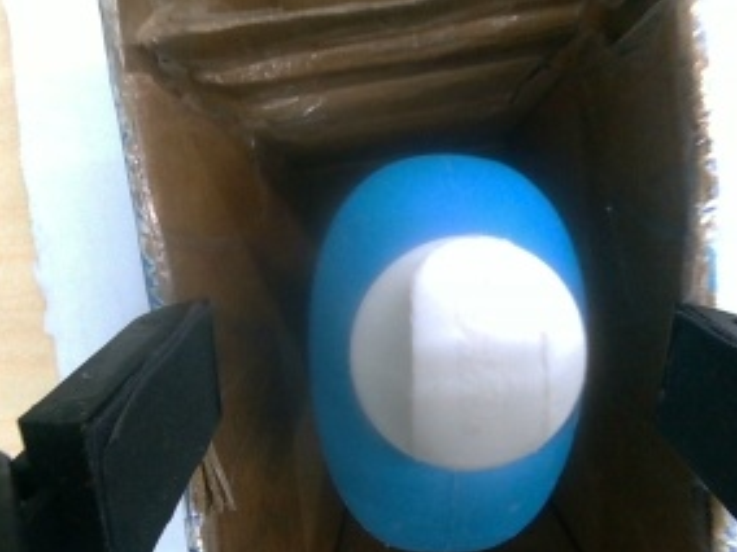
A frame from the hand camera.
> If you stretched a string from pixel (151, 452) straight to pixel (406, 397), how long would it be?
about 33mm
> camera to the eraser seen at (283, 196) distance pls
not in frame
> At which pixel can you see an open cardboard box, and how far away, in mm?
(224, 301), 132mm
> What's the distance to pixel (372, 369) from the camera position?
about 73mm
